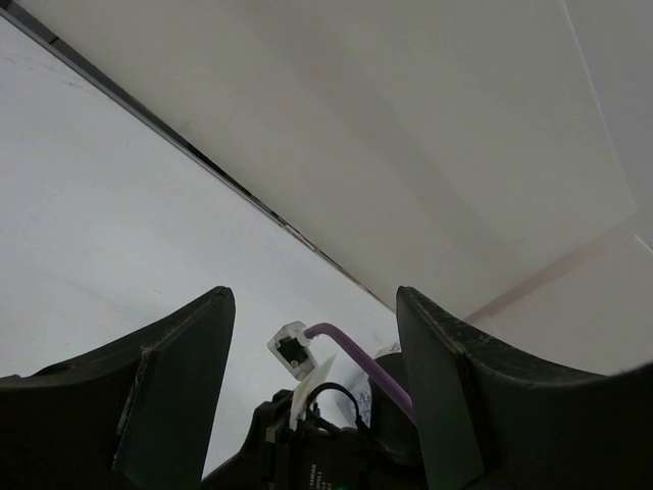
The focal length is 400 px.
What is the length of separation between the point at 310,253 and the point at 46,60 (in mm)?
494

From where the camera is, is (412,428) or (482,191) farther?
(482,191)

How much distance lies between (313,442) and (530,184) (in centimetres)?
70.1

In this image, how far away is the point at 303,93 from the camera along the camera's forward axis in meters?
0.632

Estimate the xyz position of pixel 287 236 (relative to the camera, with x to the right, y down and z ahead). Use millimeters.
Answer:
(-78, -27, 746)

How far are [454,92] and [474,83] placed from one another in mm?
34

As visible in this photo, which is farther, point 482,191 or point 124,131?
point 482,191

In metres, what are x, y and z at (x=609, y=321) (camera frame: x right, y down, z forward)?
(0.579, 0.145, 0.816)

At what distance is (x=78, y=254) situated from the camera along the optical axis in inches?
15.17

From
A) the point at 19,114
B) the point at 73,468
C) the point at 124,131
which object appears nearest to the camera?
the point at 73,468

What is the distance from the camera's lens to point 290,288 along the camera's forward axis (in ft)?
2.135

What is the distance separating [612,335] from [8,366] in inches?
37.79

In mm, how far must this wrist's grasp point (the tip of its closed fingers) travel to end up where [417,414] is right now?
56

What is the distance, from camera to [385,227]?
2.706 feet

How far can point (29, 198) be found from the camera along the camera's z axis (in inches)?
14.97

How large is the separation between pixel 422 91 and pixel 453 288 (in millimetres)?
498

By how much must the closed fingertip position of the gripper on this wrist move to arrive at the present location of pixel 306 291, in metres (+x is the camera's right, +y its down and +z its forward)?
(-0.033, 0.053, 0.533)

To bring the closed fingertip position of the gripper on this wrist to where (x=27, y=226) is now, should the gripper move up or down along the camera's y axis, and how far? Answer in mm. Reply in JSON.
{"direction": "up", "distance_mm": 39}

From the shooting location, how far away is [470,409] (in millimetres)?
73

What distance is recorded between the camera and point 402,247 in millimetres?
866

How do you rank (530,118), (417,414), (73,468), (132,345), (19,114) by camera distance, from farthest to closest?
(530,118)
(19,114)
(417,414)
(132,345)
(73,468)

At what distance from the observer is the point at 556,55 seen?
626 millimetres

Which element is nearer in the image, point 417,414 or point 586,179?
point 417,414

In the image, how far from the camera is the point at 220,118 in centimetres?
64.8

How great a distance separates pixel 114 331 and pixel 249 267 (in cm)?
24.4

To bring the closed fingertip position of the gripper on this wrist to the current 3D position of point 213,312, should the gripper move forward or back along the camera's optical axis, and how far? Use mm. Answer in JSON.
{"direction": "back", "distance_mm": 26}

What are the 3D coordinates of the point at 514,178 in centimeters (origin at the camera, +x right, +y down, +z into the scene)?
(36.2, -14.2, 77.5)
